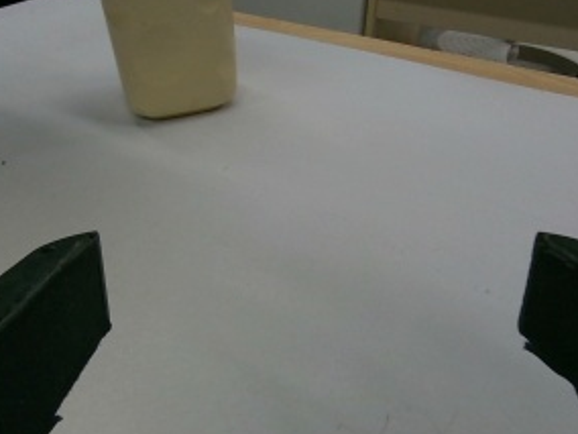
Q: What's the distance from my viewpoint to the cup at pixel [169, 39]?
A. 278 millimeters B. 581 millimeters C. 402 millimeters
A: A
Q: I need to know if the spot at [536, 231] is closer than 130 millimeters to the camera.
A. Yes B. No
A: B
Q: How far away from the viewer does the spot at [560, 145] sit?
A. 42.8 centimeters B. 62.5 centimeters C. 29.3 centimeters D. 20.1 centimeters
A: C
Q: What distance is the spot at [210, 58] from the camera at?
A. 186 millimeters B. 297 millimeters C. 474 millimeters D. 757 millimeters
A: B
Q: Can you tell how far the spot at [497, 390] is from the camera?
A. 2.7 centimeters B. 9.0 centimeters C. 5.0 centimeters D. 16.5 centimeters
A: D
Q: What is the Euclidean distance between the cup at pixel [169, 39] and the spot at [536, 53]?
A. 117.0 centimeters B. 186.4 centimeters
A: B
